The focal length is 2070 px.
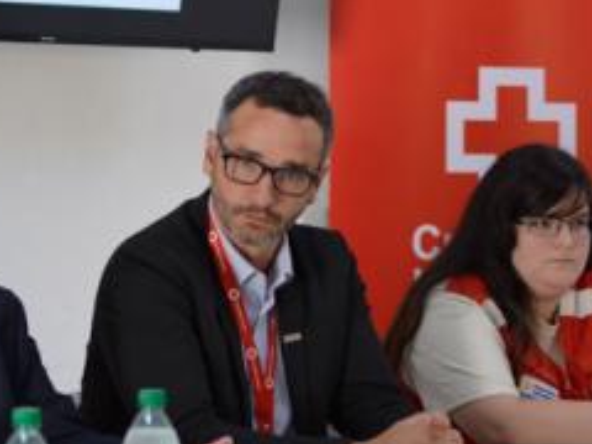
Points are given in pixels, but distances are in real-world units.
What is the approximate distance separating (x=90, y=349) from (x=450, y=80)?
1.76 meters

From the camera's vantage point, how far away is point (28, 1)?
443cm

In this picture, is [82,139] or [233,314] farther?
[82,139]

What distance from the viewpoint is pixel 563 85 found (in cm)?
525

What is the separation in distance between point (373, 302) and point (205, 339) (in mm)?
1550

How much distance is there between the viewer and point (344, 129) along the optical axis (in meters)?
5.02

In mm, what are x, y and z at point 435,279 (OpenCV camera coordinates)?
(269, 112, 4054)

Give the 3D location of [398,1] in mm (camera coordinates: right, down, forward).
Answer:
(249, -538, 5064)

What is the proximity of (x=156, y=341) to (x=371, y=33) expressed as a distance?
5.78 ft

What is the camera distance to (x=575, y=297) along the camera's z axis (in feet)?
13.4

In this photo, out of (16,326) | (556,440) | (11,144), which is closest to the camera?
(16,326)

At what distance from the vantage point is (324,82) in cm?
517

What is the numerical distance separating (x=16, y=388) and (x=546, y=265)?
1248mm

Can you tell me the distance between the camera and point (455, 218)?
16.8 ft

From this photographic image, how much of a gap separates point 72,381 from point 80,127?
587 millimetres

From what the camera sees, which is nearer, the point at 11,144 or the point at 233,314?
the point at 233,314

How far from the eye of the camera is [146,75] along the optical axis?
193 inches

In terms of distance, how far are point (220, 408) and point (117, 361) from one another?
19cm

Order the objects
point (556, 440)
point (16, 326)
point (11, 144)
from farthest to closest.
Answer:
1. point (11, 144)
2. point (556, 440)
3. point (16, 326)

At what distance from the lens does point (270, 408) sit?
3.63 m

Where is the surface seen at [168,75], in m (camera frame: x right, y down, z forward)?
(-0.30, -0.35, 4.93)

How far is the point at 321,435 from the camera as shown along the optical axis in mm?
3677
